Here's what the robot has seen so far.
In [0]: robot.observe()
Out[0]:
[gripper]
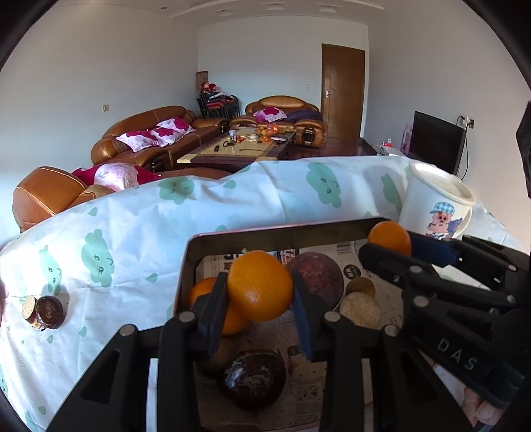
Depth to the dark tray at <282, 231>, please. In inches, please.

7.0

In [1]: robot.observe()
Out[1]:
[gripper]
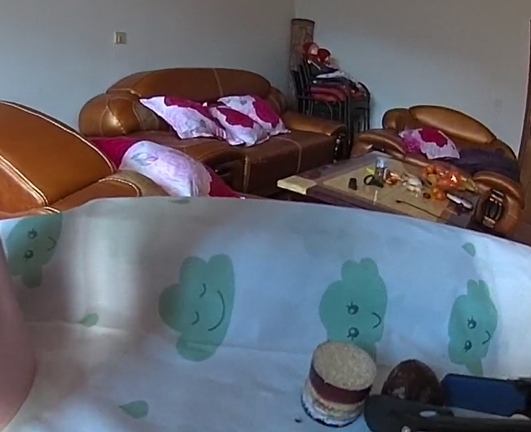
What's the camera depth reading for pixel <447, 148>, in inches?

131.4

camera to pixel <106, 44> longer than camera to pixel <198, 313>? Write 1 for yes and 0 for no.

1

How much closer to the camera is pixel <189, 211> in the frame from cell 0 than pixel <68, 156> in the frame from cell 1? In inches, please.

31.0

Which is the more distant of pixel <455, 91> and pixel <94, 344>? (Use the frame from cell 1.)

pixel <455, 91>

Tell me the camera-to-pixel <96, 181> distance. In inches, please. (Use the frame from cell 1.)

39.4

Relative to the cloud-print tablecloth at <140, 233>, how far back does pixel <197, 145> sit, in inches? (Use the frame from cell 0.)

88.5

